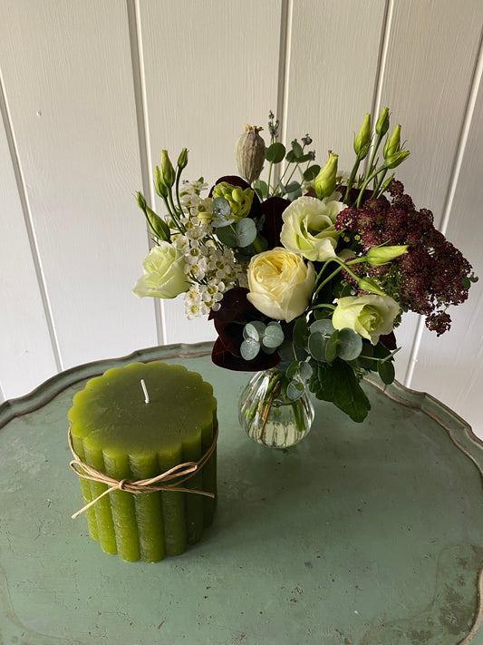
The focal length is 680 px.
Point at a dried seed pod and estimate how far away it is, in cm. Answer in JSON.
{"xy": [250, 153], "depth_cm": 54.9}
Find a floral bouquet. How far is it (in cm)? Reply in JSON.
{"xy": [304, 263], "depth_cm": 51.5}
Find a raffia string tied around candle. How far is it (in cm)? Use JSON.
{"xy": [142, 483], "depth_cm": 50.0}
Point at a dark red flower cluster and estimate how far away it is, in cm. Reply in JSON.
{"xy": [420, 261], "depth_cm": 46.3}
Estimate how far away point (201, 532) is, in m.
0.554
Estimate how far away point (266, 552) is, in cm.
54.4
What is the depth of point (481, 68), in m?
0.708
